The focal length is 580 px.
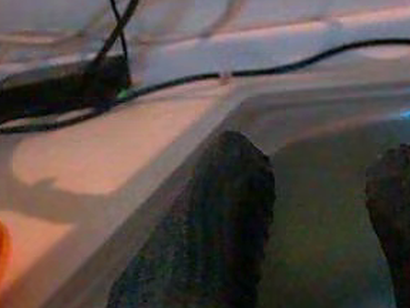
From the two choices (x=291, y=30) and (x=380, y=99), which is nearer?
(x=380, y=99)

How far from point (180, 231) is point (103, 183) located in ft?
0.987

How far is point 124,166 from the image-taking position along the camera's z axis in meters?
0.386

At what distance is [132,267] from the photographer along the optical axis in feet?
0.239

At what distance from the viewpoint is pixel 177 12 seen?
494mm

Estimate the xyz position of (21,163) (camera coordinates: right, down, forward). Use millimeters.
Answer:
(-132, 6, 442)

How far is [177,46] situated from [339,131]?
0.661 feet

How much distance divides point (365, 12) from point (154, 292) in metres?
0.405

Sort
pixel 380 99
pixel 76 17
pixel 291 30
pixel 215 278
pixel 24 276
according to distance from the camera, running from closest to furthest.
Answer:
1. pixel 215 278
2. pixel 24 276
3. pixel 380 99
4. pixel 291 30
5. pixel 76 17

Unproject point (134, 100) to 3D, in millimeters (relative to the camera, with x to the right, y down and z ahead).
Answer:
(-59, -46, 502)

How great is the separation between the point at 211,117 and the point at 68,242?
149mm

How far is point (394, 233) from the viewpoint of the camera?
0.081m

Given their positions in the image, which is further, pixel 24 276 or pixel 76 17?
pixel 76 17

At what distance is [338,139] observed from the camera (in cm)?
35.8

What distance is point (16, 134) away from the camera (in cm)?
50.5

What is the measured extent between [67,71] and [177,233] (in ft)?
1.563

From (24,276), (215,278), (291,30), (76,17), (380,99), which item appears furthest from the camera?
(76,17)

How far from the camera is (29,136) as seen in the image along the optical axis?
1.624 feet

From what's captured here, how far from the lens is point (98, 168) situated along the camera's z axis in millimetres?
392

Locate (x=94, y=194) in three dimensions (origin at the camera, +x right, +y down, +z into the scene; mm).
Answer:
(-65, 24, 357)

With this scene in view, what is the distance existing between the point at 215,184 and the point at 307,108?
309mm

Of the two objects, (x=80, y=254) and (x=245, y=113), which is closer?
(x=80, y=254)

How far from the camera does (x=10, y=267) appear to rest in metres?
0.304
